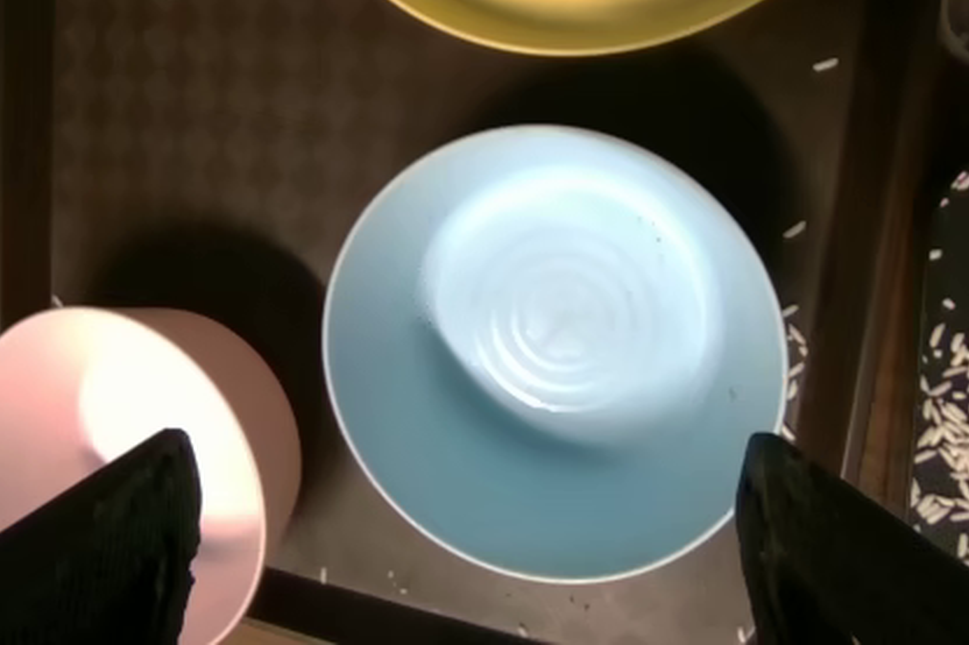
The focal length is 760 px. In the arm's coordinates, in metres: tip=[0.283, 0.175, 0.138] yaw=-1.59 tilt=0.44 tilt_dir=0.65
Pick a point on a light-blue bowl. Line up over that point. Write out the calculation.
Light-blue bowl: pixel (555, 345)
Spot straight below the gripper: (593, 297)
Gap right in the picture ≈ -0.012 m
Gap up in the picture ≈ -0.016 m
Picture right, in the arm's axes = (cos(yaw), sin(yaw)) = (cos(-1.59), sin(-1.59)) = (-0.019, -1.000)
Picture up, in the arm's axes = (-sin(yaw), cos(yaw)) = (1.000, -0.019)
Move = gap right × picture right + gap up × picture up = -0.012 × (-0.019, -1.000) + (-0.016) × (1.000, -0.019) = (-0.016, 0.012) m
Target = tip + move = (0.283, 0.175) + (-0.016, 0.012) = (0.267, 0.187) m
Length of the move = √((-0.016)² + 0.012²) = 0.02000 m
Lined up to begin with (within 0.02 m)? 0.02000 ≥ 0.02, so no
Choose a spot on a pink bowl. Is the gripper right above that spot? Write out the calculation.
Pink bowl: pixel (89, 378)
Spot straight below the gripper: (593, 297)
Gap right in the picture ≈ -0.190 m
Gap up in the picture ≈ -0.043 m
Picture right, in the arm's axes = (cos(yaw), sin(yaw)) = (cos(-1.59), sin(-1.59)) = (-0.019, -1.000)
Picture up, in the arm's axes = (-sin(yaw), cos(yaw)) = (1.000, -0.019)
Move = gap right × picture right + gap up × picture up = -0.190 × (-0.019, -1.000) + (-0.043) × (1.000, -0.019) = (-0.039, 0.191) m
Target = tip + move = (0.283, 0.175) + (-0.039, 0.191) = (0.244, 0.366) m
Length of the move = √((-0.039)² + 0.191²) = 0.195 m
Lined up (within 0.02 m)? 0.195 ≥ 0.02, so no
